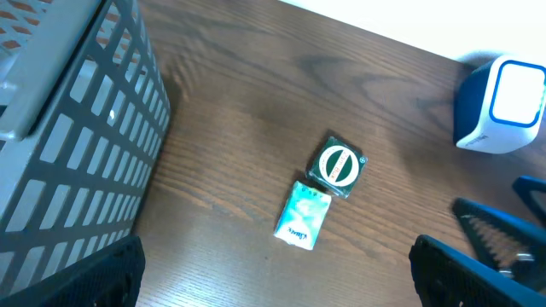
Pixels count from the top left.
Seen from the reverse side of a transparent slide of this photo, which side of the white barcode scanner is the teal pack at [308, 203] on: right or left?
Right.

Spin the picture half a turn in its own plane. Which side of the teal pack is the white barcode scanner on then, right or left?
Left.

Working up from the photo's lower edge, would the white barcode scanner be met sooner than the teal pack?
No.

